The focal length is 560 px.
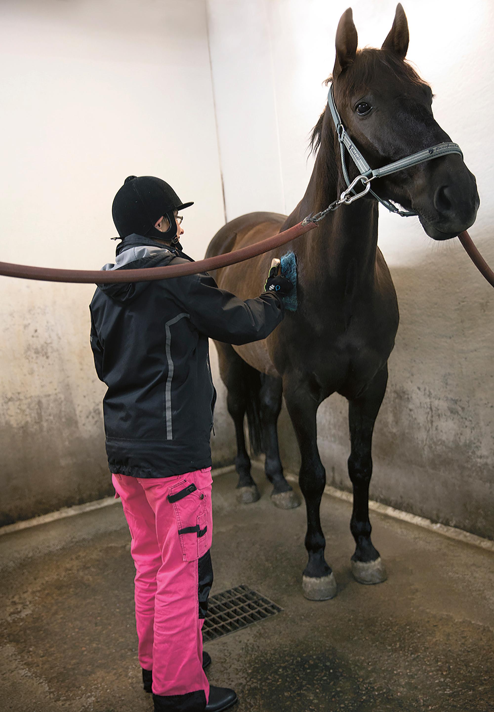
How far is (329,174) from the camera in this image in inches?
72.2

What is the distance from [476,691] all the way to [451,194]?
1342mm

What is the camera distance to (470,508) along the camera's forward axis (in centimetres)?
242

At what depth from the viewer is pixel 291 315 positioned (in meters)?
2.06

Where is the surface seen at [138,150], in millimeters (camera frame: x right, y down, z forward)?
(-675, -1276, 3445)

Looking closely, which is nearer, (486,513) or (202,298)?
(202,298)

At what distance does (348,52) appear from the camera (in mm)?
1602

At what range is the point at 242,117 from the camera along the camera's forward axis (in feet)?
11.6

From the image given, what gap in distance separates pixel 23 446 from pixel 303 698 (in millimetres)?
2199

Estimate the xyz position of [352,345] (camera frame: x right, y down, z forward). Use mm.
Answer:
(379, -37, 2006)

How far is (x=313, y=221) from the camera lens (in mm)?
1707

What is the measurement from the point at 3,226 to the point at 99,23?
4.46ft

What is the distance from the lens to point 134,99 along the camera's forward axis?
3.42m

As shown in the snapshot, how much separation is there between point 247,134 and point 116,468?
264 cm

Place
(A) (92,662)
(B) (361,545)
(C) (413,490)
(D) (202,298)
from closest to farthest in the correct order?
(D) (202,298) → (A) (92,662) → (B) (361,545) → (C) (413,490)

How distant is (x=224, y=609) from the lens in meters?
2.15

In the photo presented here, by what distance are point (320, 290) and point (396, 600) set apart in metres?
1.18

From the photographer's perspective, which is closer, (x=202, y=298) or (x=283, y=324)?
(x=202, y=298)

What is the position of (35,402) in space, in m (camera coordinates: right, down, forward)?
(-1.23, 0.27, 3.24)

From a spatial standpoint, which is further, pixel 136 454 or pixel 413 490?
pixel 413 490

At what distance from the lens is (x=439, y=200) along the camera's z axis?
140 cm

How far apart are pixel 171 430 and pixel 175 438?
0.08ft

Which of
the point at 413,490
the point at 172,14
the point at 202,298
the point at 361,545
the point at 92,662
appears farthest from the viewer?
the point at 172,14
